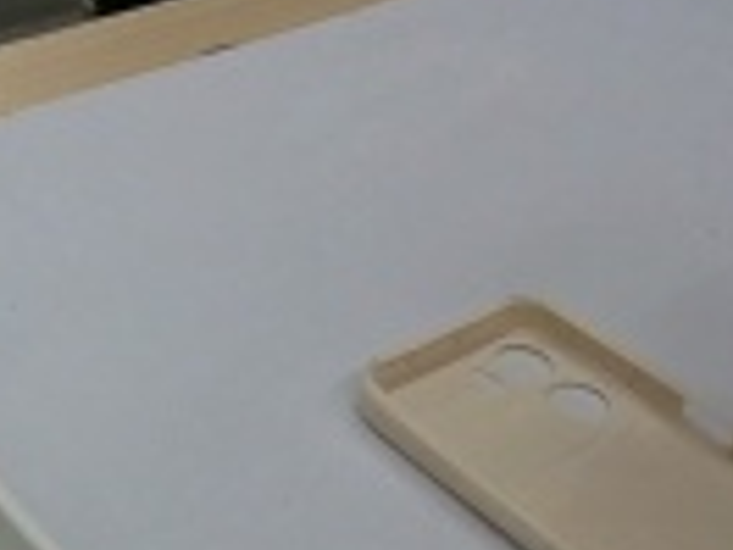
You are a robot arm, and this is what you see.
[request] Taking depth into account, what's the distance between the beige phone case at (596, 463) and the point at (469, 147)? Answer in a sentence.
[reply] They're about 18.9 cm apart.
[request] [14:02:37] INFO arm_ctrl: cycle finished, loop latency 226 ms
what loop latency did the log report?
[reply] 226 ms
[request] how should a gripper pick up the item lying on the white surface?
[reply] pinch it gently by a side wall
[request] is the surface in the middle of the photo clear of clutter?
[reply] yes, it's mostly bare
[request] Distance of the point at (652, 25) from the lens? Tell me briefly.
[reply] Around 64.3 cm.
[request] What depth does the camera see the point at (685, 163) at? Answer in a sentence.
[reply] I'd estimate 52.4 cm.
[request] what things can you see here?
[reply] a beige phone case, a white surface, a light wooden edge
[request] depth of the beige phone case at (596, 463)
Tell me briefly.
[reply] Looks like 35.6 cm.
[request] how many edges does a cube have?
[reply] 12 edges
